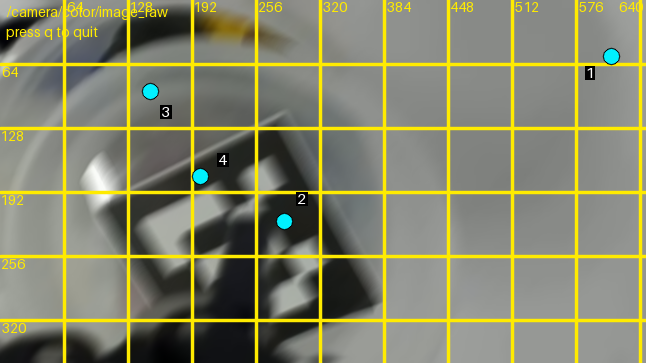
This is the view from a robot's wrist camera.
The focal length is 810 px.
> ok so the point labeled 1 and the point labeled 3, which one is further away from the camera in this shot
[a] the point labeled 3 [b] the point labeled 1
b
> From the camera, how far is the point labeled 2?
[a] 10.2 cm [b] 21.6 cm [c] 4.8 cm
b
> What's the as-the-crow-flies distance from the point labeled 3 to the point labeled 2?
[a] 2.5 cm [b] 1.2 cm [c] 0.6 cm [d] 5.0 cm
d
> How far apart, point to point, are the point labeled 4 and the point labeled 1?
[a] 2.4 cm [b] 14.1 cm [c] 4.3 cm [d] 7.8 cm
b
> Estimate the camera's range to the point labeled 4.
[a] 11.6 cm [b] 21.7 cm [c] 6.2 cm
b
